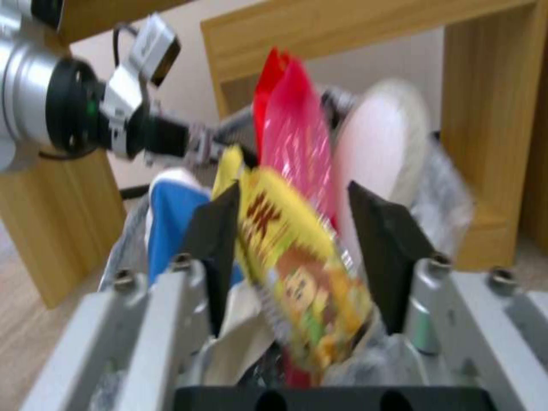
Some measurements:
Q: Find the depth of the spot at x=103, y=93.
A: Depth: 23.7 cm.
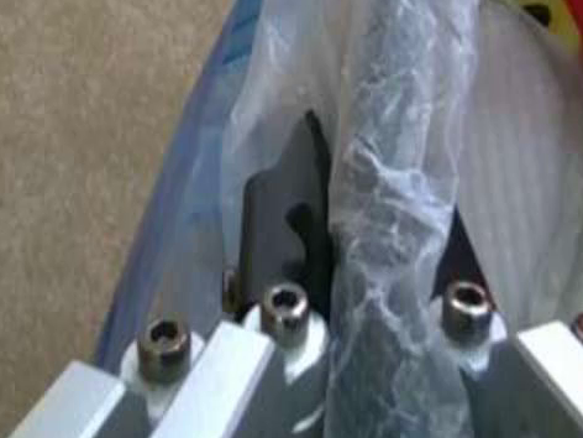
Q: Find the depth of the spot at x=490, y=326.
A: Depth: 9.4 cm.
